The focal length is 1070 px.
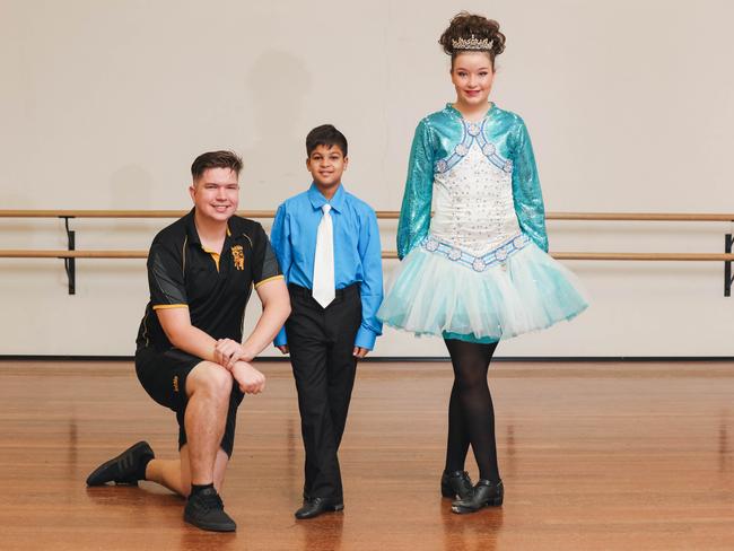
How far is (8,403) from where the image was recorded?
177 inches

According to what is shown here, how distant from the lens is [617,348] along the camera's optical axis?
5.94m

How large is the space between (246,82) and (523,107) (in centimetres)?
152

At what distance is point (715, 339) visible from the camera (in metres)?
5.96

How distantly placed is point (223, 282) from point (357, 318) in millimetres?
386

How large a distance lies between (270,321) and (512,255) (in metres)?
0.67

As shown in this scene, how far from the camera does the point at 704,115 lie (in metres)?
5.91

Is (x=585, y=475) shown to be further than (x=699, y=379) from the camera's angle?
No

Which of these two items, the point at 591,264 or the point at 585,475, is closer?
the point at 585,475

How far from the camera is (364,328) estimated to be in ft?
9.75

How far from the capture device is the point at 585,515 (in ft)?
9.16

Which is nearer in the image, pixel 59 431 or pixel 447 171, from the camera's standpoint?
pixel 447 171

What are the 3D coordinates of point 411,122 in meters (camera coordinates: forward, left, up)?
(5.85, -0.24, 0.84)

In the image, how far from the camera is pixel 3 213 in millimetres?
5652

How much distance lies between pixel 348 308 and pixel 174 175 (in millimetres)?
3134

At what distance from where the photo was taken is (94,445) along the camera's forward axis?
3.66 meters

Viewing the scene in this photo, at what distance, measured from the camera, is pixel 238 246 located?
113 inches

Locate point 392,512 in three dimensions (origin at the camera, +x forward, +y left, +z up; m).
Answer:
(2.84, -0.07, -0.63)

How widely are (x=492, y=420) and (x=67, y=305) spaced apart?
3.58 meters

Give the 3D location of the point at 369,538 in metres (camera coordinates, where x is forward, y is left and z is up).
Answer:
(2.59, -0.01, -0.64)

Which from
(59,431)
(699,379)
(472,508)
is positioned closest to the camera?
(472,508)

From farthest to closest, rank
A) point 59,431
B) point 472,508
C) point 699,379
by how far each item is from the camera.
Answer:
point 699,379, point 59,431, point 472,508

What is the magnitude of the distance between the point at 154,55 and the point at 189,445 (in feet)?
11.7
